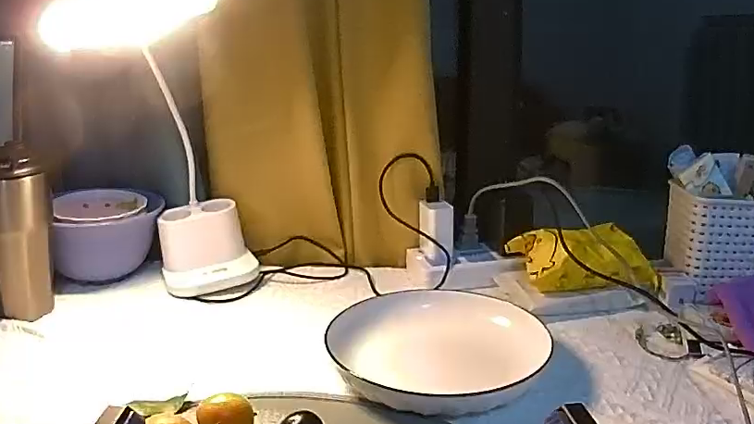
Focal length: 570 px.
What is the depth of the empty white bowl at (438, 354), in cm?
44.0
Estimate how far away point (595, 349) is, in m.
0.457
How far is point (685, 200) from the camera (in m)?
0.520
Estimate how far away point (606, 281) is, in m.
0.522
